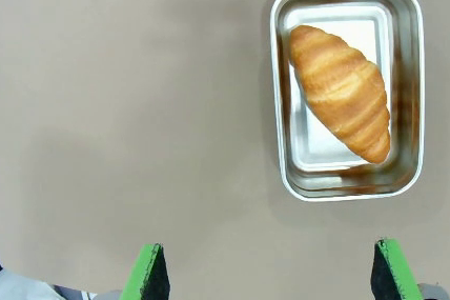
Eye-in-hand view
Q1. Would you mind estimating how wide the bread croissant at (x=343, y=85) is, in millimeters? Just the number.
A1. 67

